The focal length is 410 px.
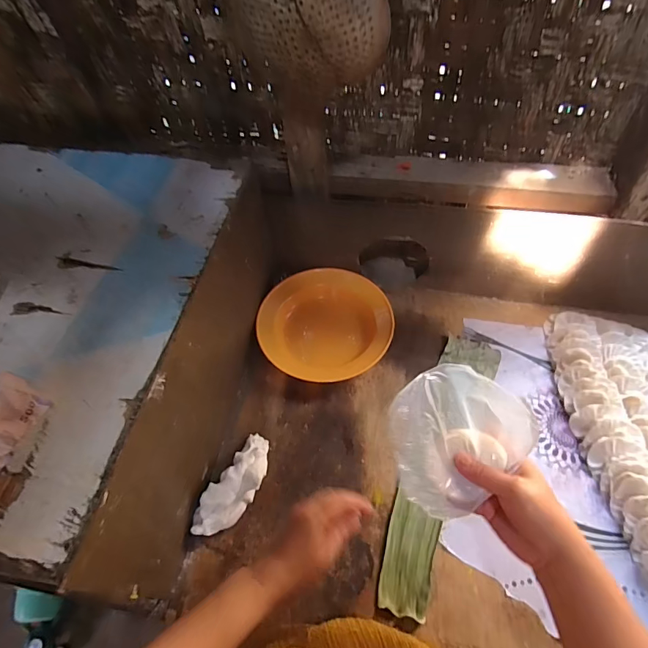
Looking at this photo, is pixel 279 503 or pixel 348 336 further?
pixel 348 336

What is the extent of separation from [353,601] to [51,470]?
1.170 ft

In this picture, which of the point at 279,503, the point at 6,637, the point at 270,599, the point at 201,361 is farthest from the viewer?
the point at 6,637

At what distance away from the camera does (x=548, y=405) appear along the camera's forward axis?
1.985ft

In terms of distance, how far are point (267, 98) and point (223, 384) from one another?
0.50 m

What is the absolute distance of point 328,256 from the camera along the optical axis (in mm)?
746

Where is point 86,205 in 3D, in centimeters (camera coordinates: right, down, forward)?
(-31.6, -15.8, 54.2)

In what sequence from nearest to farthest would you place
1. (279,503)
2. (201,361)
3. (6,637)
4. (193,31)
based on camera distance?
(201,361)
(279,503)
(193,31)
(6,637)

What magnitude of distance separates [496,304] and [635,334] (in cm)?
20.6

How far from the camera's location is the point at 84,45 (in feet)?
2.20

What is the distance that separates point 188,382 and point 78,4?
61.3 centimetres

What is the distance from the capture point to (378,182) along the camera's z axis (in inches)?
27.09

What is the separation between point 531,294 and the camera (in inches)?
27.48

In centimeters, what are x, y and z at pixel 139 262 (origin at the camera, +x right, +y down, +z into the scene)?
(-21.7, -7.3, 48.0)

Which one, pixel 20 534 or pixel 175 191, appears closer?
pixel 20 534

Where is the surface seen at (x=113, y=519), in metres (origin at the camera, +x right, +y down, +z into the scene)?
(-0.176, 0.164, 0.341)

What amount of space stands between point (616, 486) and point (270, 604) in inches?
17.76

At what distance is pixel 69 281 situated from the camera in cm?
46.3

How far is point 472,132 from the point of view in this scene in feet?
2.28

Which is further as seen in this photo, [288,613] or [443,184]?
[443,184]

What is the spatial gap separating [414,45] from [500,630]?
779 mm

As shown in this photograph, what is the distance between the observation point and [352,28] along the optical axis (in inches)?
16.73

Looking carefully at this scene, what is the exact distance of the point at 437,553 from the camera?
19.72 inches
